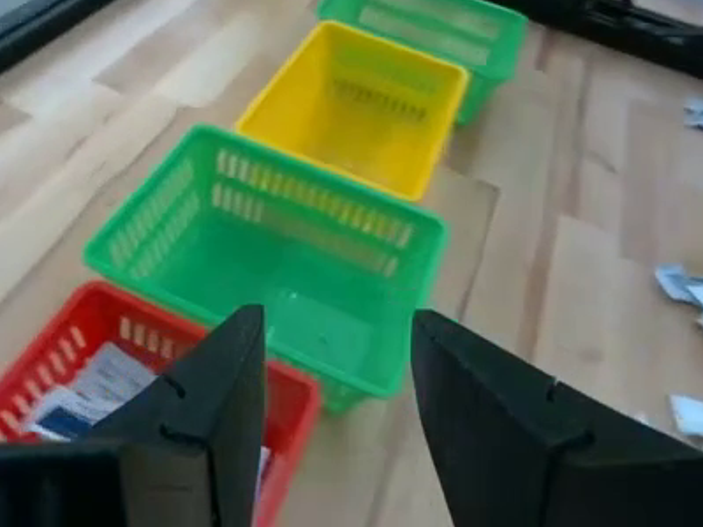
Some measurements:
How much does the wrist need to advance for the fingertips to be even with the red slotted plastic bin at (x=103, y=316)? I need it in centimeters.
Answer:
12.8
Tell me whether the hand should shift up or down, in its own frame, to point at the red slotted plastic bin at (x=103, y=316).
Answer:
down
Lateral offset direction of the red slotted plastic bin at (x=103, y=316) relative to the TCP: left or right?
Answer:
left
